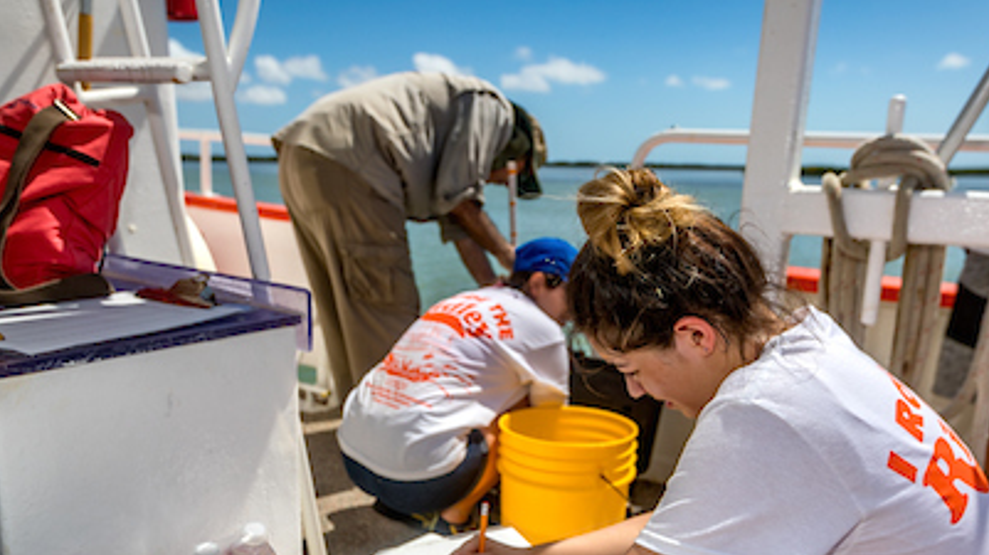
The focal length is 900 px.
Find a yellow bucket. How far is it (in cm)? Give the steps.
Location: (566, 469)
Edges: (501, 504), (637, 430)
Apparent size = √((637 - 501)² + (504 - 430)²) = 155 px
Actual size ≈ 31.8 cm
Depth = focal length · actual size / apparent size = 900 · 31.8 / 155 = 184.6 cm
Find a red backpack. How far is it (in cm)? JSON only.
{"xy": [20, 203], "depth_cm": 142.2}
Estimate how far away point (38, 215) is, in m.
1.43
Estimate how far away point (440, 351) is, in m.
1.96
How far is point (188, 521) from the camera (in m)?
1.35
